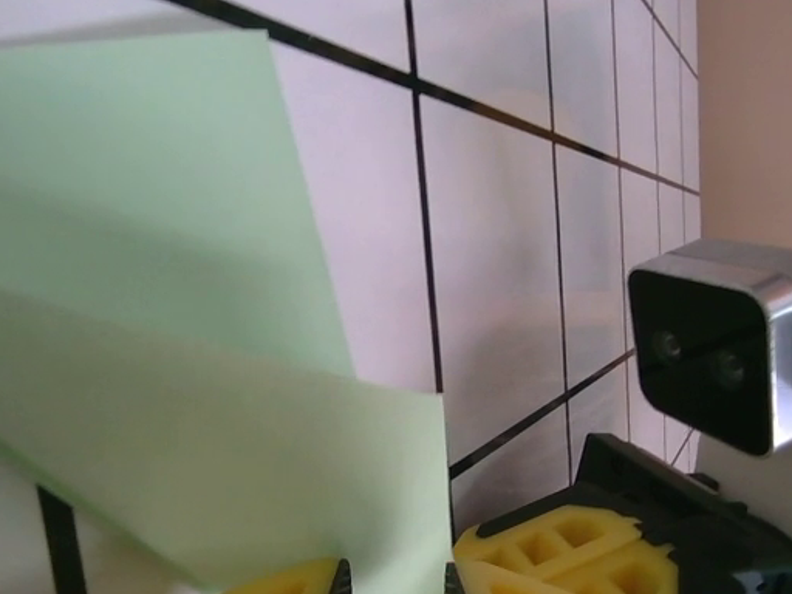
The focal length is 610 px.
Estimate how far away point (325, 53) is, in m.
0.121
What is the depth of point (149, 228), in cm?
8.9
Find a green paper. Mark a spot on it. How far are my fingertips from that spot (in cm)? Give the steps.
Where the fingertips would meet: pixel (399, 588), depth ≈ 9.4 cm
Green paper: pixel (109, 180), depth ≈ 8.4 cm
Ahead = object depth − fingertip depth = 8.4 − 9.4 = -1.0 cm
Right of the fingertips ≈ -4.0 cm
Down from the fingertips ≈ -6.0 cm
Straight-line distance = √(ahead² + right² + down²) = √((-1.0)² + (-4.0)² + (-6.0)²) = 7.3 cm
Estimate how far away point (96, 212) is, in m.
0.083
